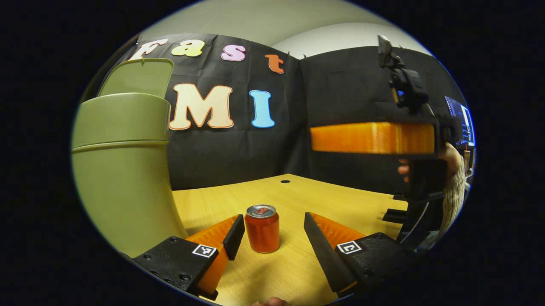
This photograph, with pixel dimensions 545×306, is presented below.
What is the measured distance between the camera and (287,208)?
1.324ft

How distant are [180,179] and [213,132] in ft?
1.056

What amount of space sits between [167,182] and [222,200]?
1.404 feet

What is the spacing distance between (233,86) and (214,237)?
32.55 inches

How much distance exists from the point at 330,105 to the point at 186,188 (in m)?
1.084

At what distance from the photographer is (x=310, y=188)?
23.90 inches

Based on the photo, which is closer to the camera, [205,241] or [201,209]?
[205,241]

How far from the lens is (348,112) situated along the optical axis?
775mm

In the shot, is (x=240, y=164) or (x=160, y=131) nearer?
(x=160, y=131)

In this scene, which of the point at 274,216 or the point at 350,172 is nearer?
the point at 274,216

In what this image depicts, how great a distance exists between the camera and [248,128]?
76.1 cm

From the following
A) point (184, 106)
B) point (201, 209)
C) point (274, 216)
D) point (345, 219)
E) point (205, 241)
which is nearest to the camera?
point (205, 241)

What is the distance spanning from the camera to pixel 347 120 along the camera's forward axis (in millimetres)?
794

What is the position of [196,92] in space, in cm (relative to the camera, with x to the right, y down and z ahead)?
(-39.1, -38.7, 56.4)

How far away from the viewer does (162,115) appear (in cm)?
8.3

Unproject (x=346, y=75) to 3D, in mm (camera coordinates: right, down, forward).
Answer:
(548, -667, 709)

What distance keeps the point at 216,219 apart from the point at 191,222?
0.258ft

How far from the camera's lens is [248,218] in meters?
0.187

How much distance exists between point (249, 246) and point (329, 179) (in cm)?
84.2

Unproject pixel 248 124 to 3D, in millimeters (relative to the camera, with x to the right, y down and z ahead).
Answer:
(-130, -211, 762)

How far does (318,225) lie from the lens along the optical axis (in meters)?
0.110

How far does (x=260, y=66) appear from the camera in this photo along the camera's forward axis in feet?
2.519

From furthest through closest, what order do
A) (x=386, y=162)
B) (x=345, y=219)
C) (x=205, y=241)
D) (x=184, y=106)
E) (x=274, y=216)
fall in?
(x=386, y=162)
(x=184, y=106)
(x=345, y=219)
(x=274, y=216)
(x=205, y=241)
